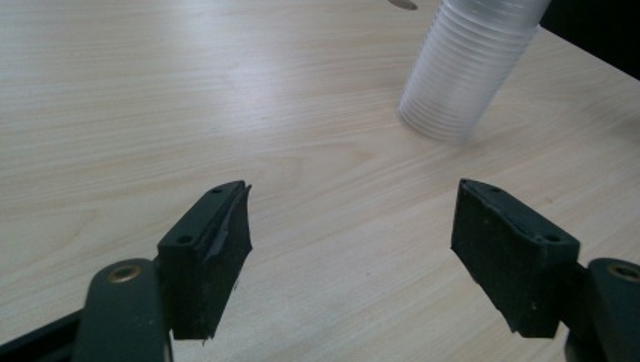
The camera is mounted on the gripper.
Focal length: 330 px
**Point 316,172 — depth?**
9.0 inches

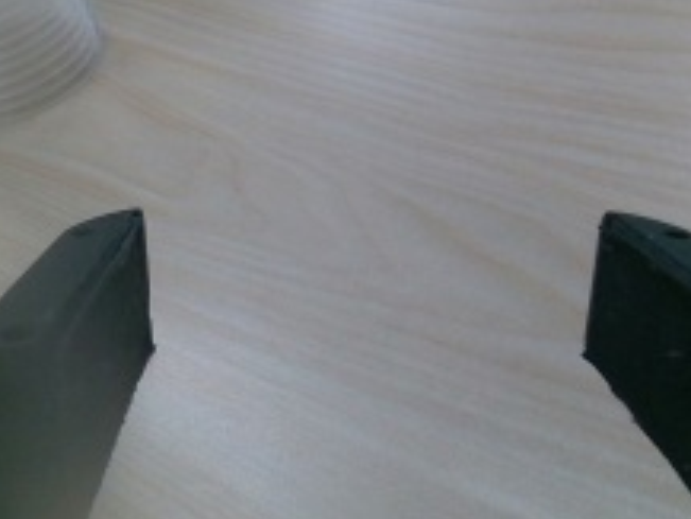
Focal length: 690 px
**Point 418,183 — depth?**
8.2 inches

